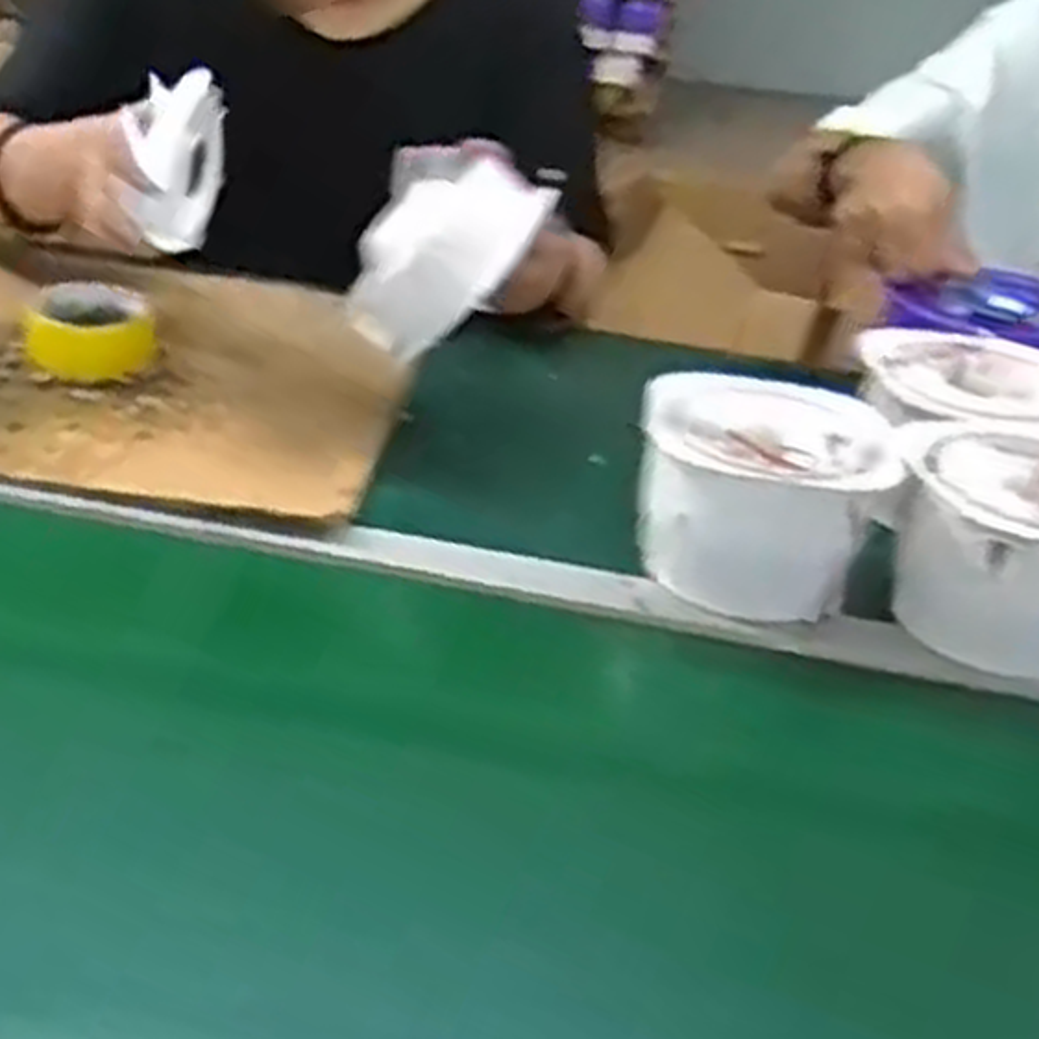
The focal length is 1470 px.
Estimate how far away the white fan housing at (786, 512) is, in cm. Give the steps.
Edges: (638, 481), (904, 481)
Actual size ≈ 16.1 cm
Size in pixels = 904 - 638 = 266 px
Depth = focal length * actual size / size in pixels = 1470 * 16.1 / 266 = 89.0 cm
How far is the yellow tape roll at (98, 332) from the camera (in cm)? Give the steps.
Edges: (21, 334), (157, 335)
Actual size ≈ 10.2 cm
Size in pixels = sqrt((157 - 21)^2 + (335 - 334)^2) = 136 px
Depth = focal length * actual size / size in pixels = 1470 * 10.2 / 136 = 110.2 cm
